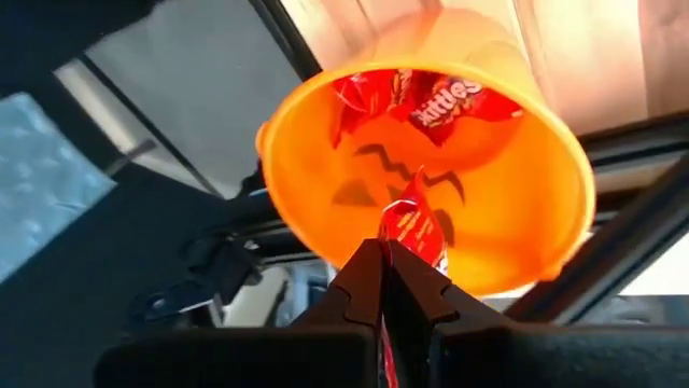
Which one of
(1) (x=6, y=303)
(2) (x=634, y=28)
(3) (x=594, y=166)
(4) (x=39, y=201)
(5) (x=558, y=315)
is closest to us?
(5) (x=558, y=315)

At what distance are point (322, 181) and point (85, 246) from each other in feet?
5.37

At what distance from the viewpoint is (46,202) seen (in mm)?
1538

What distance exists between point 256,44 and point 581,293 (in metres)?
0.28

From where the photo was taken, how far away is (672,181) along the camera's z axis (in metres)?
0.17

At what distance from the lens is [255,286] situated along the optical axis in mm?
471

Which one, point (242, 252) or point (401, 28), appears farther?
point (242, 252)

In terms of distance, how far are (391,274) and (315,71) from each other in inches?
8.28

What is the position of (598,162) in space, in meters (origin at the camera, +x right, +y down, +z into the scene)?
(0.160, -0.021, 0.224)

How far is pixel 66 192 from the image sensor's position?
5.239 feet

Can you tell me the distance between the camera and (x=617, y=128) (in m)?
0.22

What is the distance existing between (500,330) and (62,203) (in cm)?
203.5

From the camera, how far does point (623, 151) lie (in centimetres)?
21.4

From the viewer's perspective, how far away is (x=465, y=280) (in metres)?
0.19

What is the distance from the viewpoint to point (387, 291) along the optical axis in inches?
3.41

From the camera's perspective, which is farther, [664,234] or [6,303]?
[6,303]

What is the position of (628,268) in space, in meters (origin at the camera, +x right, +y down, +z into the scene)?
(0.130, 0.035, 0.162)
